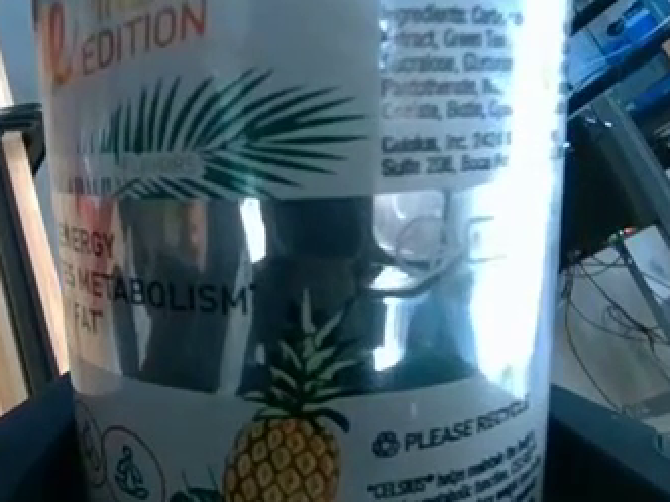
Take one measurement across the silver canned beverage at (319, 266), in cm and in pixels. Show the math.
Physical span ≈ 5.8 cm
Opposite edges: (59, 266), (553, 266)
Apparent span = 553 − 59 = 494 px
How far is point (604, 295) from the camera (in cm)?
293.3
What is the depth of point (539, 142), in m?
0.070
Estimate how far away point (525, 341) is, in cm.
7.2
